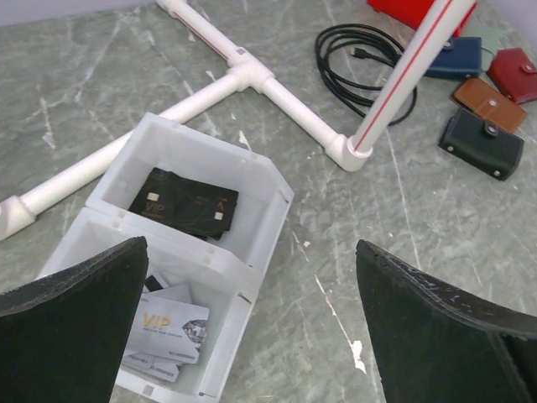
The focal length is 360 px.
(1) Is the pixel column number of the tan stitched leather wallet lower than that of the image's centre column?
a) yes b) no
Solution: b)
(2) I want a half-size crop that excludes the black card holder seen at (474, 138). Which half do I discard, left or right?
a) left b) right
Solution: b)
